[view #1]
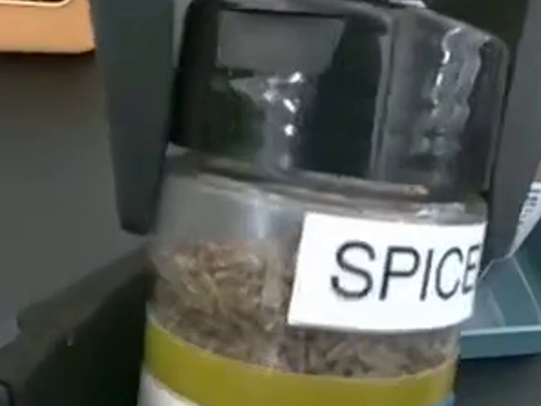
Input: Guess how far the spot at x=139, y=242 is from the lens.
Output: 355mm
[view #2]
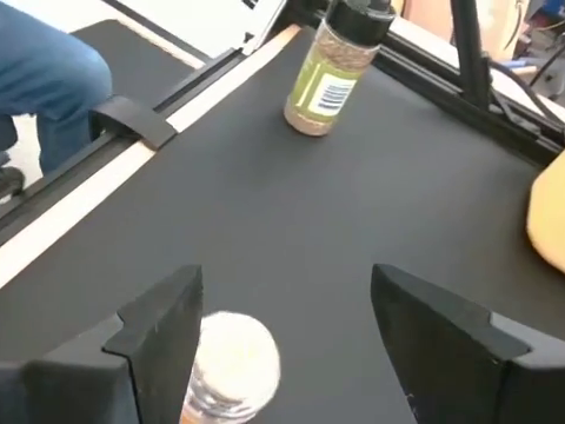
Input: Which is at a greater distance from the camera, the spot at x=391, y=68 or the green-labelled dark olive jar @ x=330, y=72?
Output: The spot at x=391, y=68
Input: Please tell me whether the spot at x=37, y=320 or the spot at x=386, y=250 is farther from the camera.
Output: The spot at x=386, y=250
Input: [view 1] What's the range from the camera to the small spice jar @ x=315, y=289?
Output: 65mm
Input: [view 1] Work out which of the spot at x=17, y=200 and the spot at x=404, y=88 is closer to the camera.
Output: The spot at x=404, y=88
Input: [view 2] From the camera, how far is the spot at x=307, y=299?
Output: 230mm
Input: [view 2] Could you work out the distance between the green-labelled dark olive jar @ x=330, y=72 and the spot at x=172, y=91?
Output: 122mm
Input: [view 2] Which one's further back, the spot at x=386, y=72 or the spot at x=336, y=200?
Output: The spot at x=386, y=72
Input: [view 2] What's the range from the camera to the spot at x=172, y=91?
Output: 294mm
